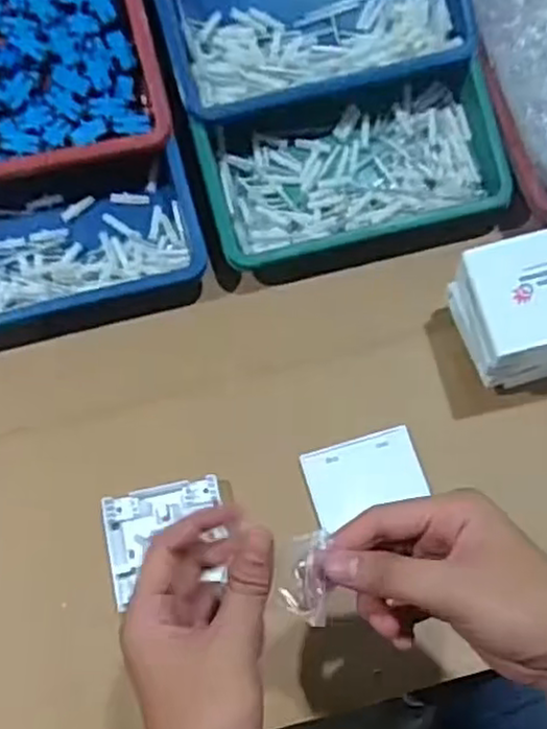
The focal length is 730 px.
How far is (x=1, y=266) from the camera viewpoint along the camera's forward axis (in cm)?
62.7

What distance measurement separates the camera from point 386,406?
2.031 ft

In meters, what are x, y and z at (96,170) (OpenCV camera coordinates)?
(-0.141, -0.151, 0.645)

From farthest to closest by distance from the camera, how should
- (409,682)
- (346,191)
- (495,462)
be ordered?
(346,191)
(495,462)
(409,682)

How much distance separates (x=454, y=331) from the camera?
58.7 centimetres

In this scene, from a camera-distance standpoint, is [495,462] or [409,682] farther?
[495,462]

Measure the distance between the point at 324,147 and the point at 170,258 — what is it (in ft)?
0.523

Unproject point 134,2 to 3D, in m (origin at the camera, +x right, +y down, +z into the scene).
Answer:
(-0.101, -0.263, 0.616)

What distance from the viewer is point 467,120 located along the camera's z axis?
645 mm

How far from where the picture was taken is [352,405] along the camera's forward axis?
24.72 inches

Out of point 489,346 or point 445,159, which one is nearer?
point 489,346

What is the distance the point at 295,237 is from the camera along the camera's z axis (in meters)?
0.617

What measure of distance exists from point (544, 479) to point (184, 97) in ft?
1.338

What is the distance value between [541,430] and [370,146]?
276mm

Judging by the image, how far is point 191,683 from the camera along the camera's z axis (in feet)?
1.077

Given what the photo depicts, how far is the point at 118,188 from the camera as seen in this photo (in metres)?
0.642

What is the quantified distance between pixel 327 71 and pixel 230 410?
0.917 feet

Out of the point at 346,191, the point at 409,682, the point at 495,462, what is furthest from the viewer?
the point at 346,191

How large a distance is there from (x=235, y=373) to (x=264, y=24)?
276mm

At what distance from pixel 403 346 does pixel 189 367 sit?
180mm

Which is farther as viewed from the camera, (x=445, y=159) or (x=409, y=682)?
(x=445, y=159)

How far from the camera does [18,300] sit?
0.620 m

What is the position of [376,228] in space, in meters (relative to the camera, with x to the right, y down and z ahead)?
(0.086, -0.107, 0.619)
